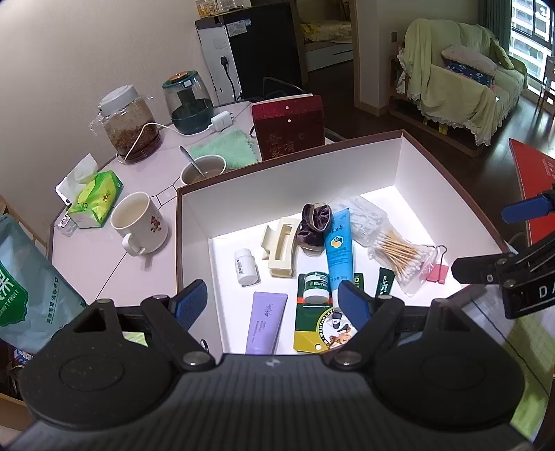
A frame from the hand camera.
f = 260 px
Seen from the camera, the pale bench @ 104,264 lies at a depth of 42.9 cm.
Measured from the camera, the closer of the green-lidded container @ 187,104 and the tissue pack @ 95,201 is the tissue pack.
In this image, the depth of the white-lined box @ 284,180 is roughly 36.2 cm.
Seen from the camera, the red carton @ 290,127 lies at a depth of 37.1 cm.
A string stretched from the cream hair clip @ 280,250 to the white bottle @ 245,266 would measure 5.3 cm.
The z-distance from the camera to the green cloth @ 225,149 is 53.8 cm.
